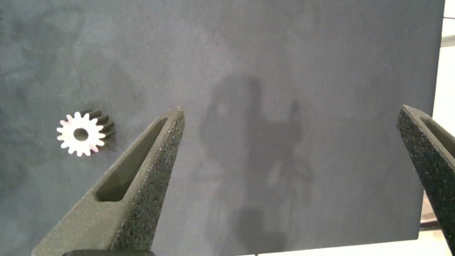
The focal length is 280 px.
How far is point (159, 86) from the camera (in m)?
0.341
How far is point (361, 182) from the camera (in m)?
0.402
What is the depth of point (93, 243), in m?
0.064
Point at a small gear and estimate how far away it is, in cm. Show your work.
Location: (87, 130)
Edge pixels: (83, 111), (87, 155)
Size in the image = √((87 - 83)² + (155 - 111)²) = 44 px
Physical size ≈ 4.9 cm
Depth = focal length · physical size / size in the image = 280 · 4.9 / 44 = 31.2 cm
